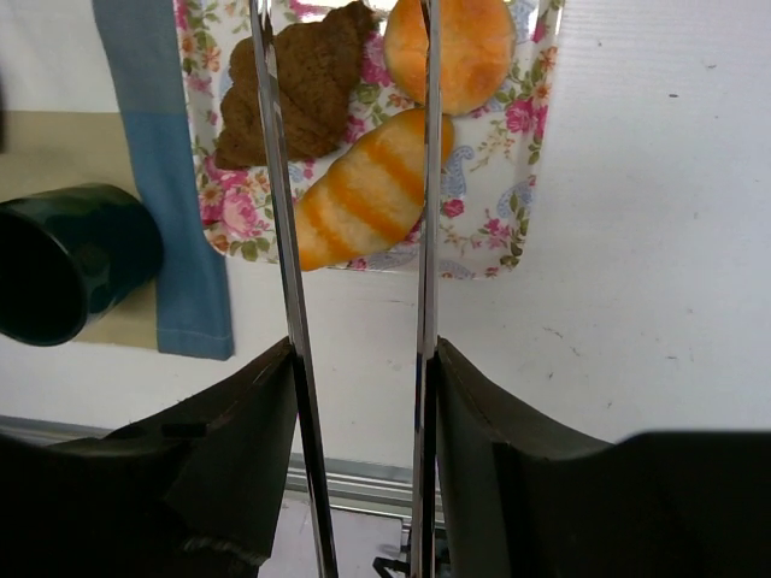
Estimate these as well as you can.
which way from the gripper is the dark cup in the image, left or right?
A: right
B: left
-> B
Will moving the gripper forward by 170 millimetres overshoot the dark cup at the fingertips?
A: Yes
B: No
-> A
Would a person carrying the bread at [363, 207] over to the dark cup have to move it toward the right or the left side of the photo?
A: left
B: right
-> A
